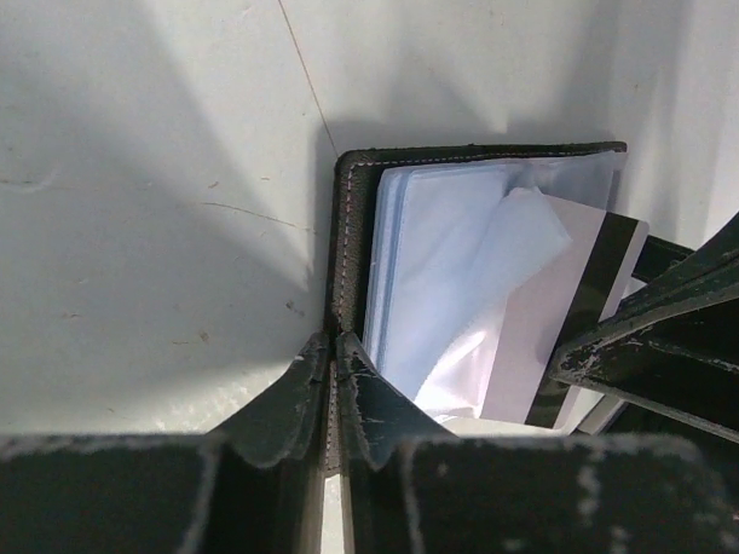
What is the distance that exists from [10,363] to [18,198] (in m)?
0.033

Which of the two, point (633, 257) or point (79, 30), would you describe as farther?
point (633, 257)

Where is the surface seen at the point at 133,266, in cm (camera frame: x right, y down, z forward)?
(-5.1, -0.2, 10.9)

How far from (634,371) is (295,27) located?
0.165 m

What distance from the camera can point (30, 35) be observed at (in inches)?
3.38

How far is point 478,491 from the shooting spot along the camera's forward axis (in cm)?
3.2

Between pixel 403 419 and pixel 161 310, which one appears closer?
pixel 403 419

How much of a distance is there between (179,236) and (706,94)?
0.931ft

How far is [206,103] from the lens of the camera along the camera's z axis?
0.110 meters

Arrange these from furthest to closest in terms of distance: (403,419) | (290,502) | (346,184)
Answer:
(346,184) → (403,419) → (290,502)

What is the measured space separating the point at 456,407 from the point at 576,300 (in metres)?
0.058

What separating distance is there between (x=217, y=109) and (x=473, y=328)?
0.372 feet

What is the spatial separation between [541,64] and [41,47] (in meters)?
0.152

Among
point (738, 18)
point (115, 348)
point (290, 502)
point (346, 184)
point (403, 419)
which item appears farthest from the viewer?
point (738, 18)

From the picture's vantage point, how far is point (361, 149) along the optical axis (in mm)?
140

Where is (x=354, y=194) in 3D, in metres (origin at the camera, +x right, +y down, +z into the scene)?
(-0.004, -0.022, 0.137)

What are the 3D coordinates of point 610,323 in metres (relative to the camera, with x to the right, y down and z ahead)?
(0.086, 0.017, 0.192)

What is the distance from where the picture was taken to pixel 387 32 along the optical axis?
135 millimetres

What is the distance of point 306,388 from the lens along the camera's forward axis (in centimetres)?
9.9

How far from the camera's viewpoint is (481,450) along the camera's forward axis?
0.112 ft

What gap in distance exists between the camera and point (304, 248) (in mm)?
138

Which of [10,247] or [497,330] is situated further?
[497,330]

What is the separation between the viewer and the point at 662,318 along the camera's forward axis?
18.7 cm
